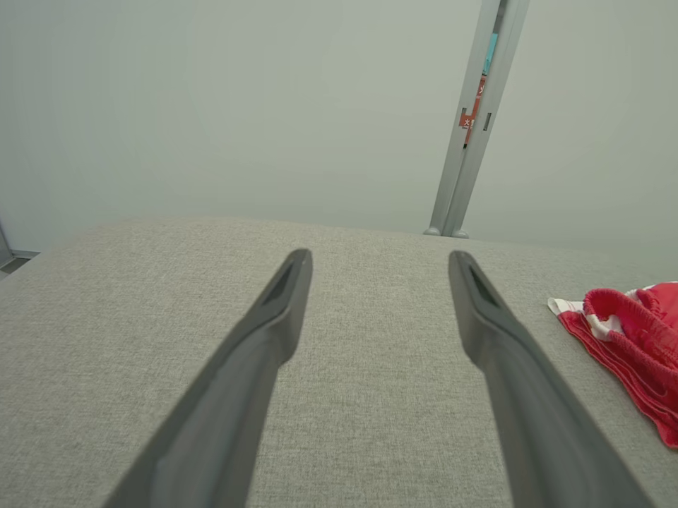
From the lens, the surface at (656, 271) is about 42.5 cm away.
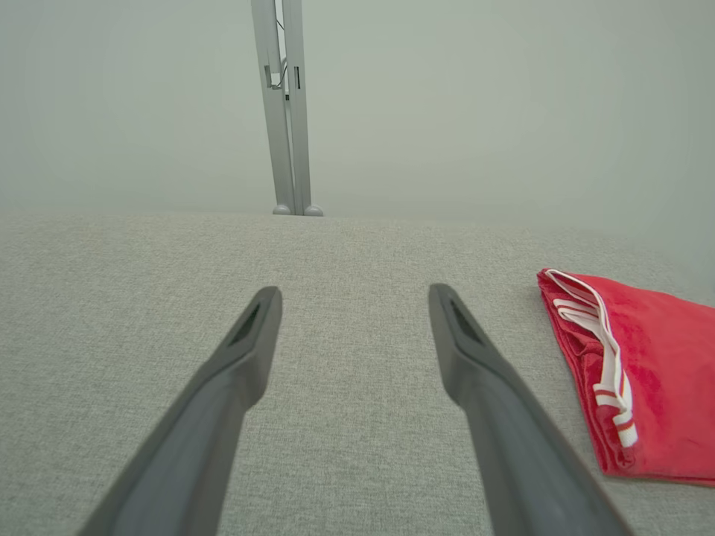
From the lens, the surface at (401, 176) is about 72.4 cm away.
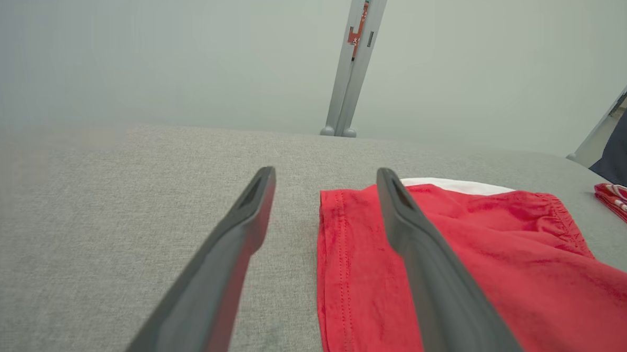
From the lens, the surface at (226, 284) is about 6.5 cm away.
